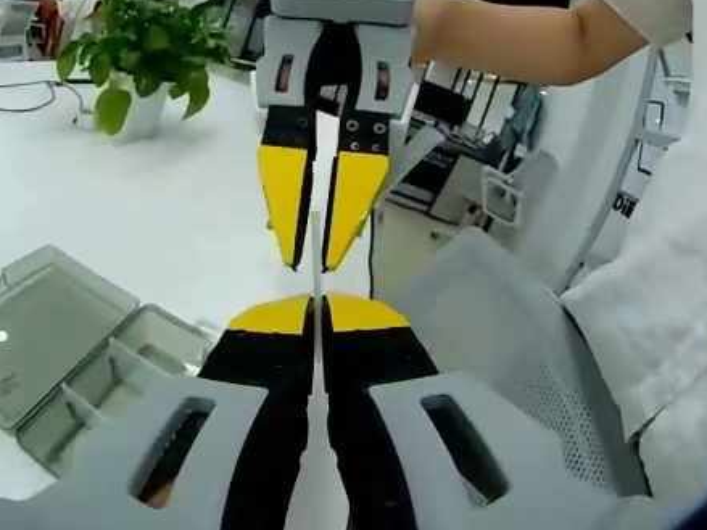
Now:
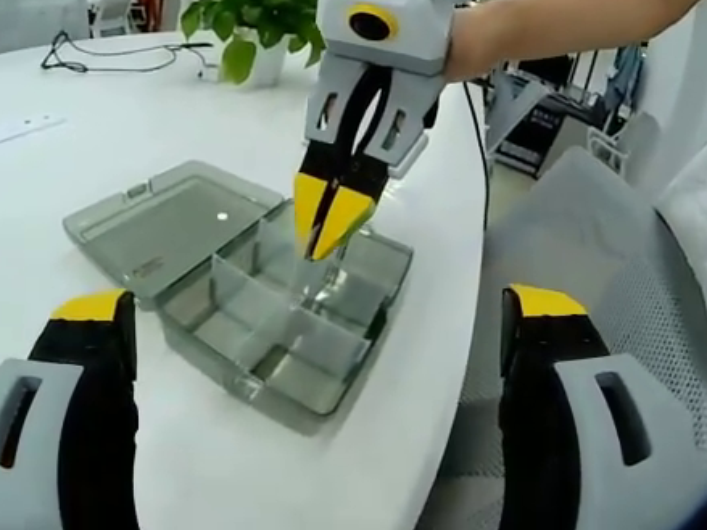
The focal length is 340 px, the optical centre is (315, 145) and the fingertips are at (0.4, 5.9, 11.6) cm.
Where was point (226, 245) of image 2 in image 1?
[74, 369]
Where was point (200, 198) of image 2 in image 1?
[57, 293]
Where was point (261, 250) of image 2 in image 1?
[117, 364]
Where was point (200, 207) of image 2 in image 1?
[56, 304]
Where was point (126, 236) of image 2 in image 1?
out of view
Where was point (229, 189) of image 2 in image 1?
[84, 285]
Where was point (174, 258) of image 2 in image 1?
[29, 378]
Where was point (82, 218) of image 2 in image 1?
out of view
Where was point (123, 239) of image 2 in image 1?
out of view
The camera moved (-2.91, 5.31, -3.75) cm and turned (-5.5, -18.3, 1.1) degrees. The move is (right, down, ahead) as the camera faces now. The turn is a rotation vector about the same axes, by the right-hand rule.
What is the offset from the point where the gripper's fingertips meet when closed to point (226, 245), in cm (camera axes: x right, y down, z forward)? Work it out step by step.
Match in image 1: (74, 369)
Lens distortion: too large to triangulate
Estimated depth ≈ 22.5 cm
Right of the camera ≈ -6.2 cm
Down from the camera ≈ 7.0 cm
From the fingertips = (right, down, depth) - fingertips = (-6.2, 7.0, 22.5) - (0.4, 5.9, 11.6) = (-6.6, 1.1, 10.9) cm
Between the fingers? no
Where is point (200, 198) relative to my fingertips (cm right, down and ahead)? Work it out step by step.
Match in image 1: (57, 293)
Lens distortion: too large to triangulate
Estimated depth ≈ 29.9 cm
Right of the camera ≈ -10.6 cm
Down from the camera ≈ 5.0 cm
From the fingertips = (right, down, depth) - fingertips = (-10.6, 5.0, 29.9) - (0.4, 5.9, 11.6) = (-11.0, -0.9, 18.3) cm
Between the fingers? no
